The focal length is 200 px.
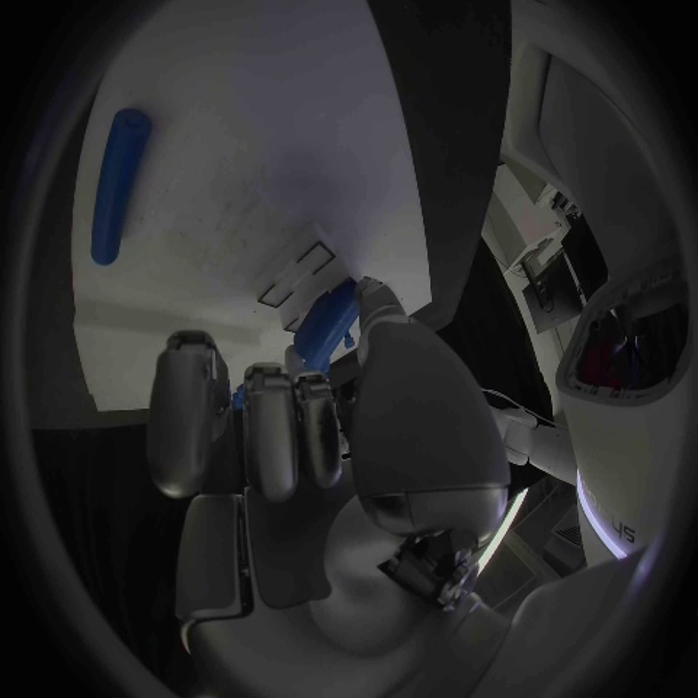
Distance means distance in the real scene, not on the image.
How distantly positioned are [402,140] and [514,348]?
1431mm

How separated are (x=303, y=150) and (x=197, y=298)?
10.0 cm

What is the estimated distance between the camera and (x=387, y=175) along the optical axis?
0.094 m

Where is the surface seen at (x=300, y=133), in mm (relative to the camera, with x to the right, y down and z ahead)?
(-18, -71, 61)

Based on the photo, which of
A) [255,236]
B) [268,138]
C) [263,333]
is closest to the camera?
[268,138]

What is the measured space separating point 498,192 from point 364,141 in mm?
1496

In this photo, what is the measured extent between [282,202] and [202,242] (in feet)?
0.148

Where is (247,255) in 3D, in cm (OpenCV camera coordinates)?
(-5.7, -4.4, 10.3)

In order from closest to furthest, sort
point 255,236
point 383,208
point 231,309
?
1. point 255,236
2. point 383,208
3. point 231,309

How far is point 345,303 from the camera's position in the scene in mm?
134

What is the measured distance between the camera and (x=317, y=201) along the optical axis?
9.3 cm

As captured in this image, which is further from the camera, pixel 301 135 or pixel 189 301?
pixel 189 301

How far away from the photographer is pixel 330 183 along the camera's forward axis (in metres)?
0.087

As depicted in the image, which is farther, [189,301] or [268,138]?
[189,301]

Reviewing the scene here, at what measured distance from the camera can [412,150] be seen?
8.4cm

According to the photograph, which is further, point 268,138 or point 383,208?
point 383,208

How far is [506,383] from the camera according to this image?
101.4 centimetres

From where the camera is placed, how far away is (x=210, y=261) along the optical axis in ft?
0.301

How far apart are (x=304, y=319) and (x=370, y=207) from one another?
7.9 cm

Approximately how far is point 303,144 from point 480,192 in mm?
161

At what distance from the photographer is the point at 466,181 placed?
0.374ft

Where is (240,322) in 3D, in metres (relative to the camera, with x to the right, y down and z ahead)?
(-0.090, -0.018, 0.154)

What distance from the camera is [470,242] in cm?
20.0
